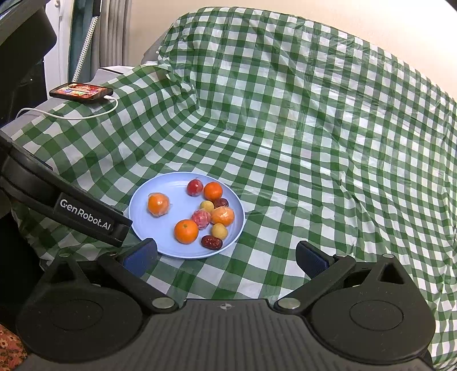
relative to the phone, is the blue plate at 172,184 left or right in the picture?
right
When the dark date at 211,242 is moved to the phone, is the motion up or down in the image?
up
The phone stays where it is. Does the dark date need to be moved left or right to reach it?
left
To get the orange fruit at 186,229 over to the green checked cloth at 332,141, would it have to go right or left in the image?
right
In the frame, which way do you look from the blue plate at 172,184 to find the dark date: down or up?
down
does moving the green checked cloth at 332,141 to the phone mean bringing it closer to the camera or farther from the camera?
closer
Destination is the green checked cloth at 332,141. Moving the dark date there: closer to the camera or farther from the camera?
farther
